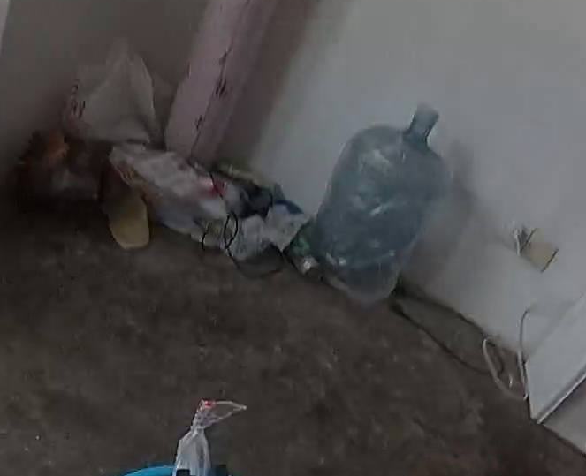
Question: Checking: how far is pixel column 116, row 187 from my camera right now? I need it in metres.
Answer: 1.161 metres

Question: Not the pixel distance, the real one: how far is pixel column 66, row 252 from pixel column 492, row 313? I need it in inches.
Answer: 45.9 inches

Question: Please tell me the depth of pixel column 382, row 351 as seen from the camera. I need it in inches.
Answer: 48.5 inches

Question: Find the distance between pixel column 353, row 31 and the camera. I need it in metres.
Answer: 1.365 metres

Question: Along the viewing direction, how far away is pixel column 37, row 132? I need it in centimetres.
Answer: 120.2 centimetres

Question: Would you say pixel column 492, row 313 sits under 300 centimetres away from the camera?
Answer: Yes

